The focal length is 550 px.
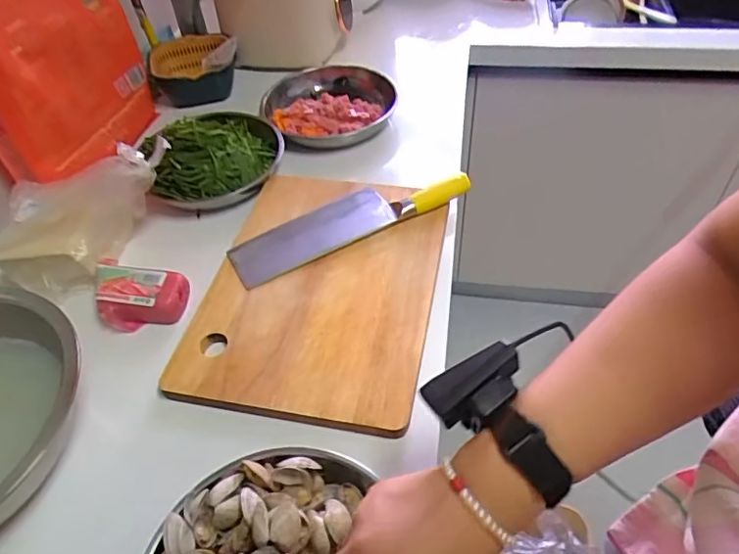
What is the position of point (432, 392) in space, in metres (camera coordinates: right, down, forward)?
(0.044, 0.080, 0.379)

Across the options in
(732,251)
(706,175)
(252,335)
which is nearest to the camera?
(732,251)

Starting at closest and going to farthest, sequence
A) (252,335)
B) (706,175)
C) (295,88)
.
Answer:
1. (252,335)
2. (295,88)
3. (706,175)

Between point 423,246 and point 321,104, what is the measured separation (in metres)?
0.33

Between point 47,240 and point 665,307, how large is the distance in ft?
2.10

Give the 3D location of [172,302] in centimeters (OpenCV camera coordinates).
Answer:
(-22.1, 2.9, 61.2)

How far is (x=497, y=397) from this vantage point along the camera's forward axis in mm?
354

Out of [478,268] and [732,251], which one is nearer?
[732,251]

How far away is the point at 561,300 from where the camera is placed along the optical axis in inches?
67.56

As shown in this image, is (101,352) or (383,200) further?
(383,200)

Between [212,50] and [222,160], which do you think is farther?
[212,50]

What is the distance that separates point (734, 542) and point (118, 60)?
900 millimetres

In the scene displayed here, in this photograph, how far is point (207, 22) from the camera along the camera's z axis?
3.398ft

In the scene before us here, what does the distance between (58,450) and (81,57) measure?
0.53m

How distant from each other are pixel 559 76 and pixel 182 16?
750mm

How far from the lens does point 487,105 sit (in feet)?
3.76

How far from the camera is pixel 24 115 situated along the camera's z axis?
0.67 m

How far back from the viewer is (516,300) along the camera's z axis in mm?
1740

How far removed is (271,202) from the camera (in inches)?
29.47

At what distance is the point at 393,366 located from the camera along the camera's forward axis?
0.55m

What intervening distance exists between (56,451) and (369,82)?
71.7 centimetres

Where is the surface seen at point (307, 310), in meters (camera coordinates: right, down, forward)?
(-0.069, 0.037, 0.605)

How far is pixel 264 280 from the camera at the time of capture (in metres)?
0.66
